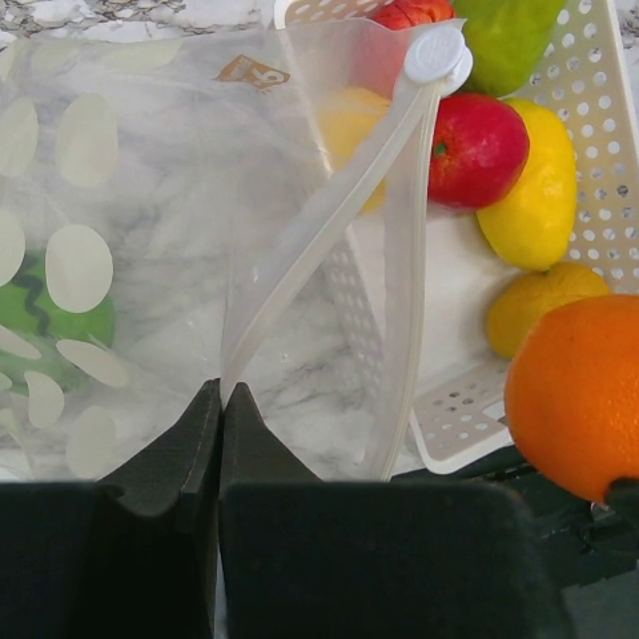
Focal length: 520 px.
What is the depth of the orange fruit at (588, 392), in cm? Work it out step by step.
True size ≈ 6.5 cm
Edge pixels: (588, 298), (588, 499)
Size in pixels = 499 - 298 = 201 px
Distance from the camera = focal length · true size / size in pixels = 520 · 6.5 / 201 = 16.8 cm
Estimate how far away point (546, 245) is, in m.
0.359
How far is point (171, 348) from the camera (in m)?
0.352
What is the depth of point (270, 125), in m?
0.335
